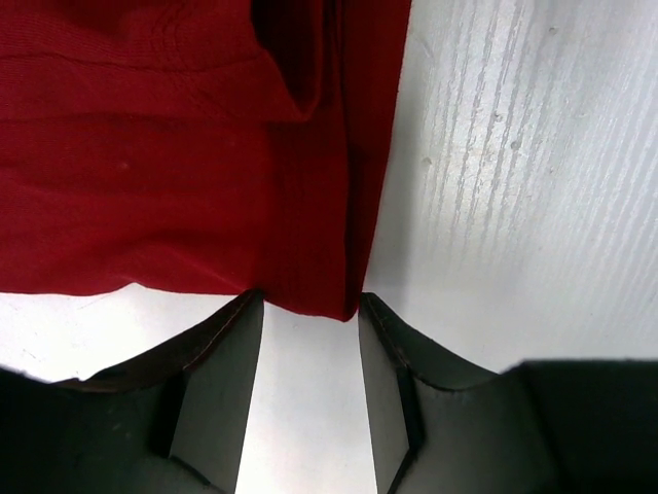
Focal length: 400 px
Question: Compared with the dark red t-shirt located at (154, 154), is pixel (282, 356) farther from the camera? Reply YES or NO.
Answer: YES

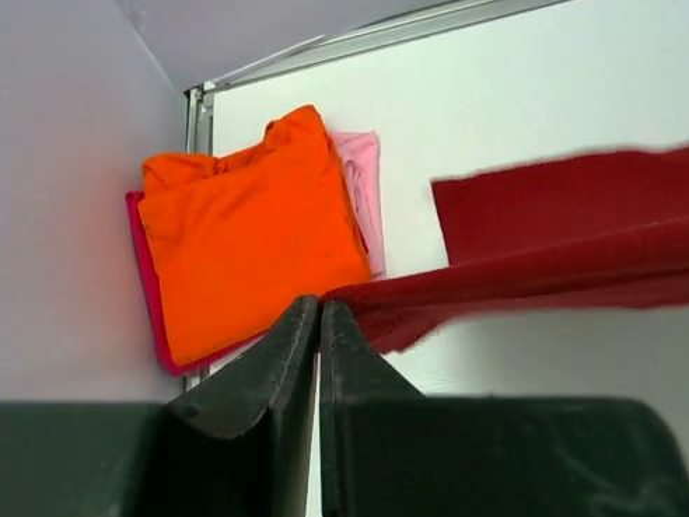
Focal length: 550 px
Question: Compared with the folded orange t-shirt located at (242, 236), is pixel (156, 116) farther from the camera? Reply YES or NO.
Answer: YES

